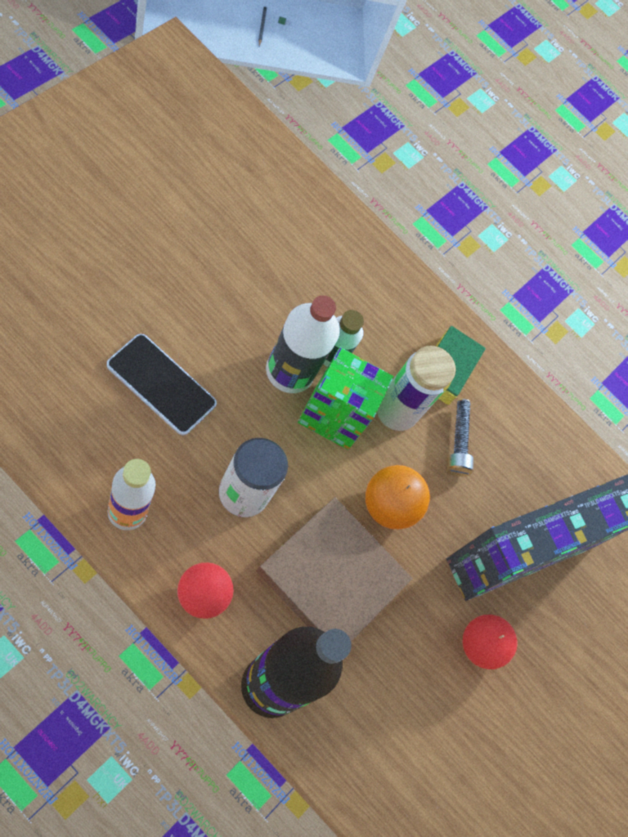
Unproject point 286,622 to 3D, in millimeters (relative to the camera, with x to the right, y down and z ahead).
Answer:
(-34, 254, 1244)

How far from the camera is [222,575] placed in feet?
3.89

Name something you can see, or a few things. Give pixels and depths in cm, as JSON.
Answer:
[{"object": "jar", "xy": [416, 387], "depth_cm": 125.8}]

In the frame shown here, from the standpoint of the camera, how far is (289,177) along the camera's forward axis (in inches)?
58.89

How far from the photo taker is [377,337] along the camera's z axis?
1.43 metres

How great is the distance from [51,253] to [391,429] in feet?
1.71

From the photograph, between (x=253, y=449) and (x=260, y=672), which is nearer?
(x=260, y=672)

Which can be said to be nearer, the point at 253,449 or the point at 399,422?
the point at 253,449

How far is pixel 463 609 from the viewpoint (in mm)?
1306

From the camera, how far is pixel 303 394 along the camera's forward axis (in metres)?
1.37

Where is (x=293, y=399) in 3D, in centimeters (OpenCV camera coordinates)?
(-2.8, -2.6, 136.1)

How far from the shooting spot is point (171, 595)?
48.12 inches

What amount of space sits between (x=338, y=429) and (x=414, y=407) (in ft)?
0.34

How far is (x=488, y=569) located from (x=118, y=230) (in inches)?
26.85

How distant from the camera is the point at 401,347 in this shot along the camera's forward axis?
4.699 ft

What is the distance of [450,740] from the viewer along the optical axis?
1.24 meters

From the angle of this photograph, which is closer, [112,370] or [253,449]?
[253,449]

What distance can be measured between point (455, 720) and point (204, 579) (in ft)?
1.21
